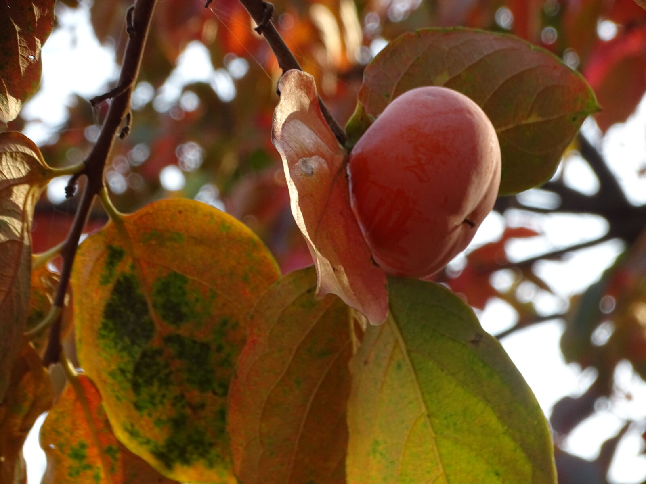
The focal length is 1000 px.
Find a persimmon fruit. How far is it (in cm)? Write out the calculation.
Position in the image: (424, 180)
Edges: (397, 274), (449, 90)
Span in pixels = √((449 − 397)² + (274 − 90)²) = 191 px
Real span ≈ 6.4 cm
Distance from the camera = focal length × real span / span in pixels = 1000 × 6.4 / 191 = 33.5 cm
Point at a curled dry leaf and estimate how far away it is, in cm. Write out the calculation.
Position in the image: (324, 200)
Edges: (284, 76), (371, 322)
Span in pixels = √((371 − 284)² + (322 − 76)²) = 261 px
Real span ≈ 8.4 cm
Distance from the camera = focal length × real span / span in pixels = 1000 × 8.4 / 261 = 32.2 cm
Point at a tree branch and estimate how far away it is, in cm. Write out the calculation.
Position in the image: (602, 174)
Edges: (579, 133), (621, 205)
Span in pixels = √((621 − 579)² + (205 − 133)²) = 83 px
Real span ≈ 7.0 cm
Distance from the camera = focal length × real span / span in pixels = 1000 × 7.0 / 83 = 84.3 cm
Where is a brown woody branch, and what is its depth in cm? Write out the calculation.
Position in the image: (529, 323)
Edges: (495, 335), (566, 313)
Span in pixels = √((566 − 495)² + (335 − 313)²) = 74 px
Real span ≈ 6.6 cm
Distance from the camera = focal length × real span / span in pixels = 1000 × 6.6 / 74 = 89.2 cm
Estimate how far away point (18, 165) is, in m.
0.344
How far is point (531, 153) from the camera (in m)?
0.371
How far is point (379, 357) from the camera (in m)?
0.348
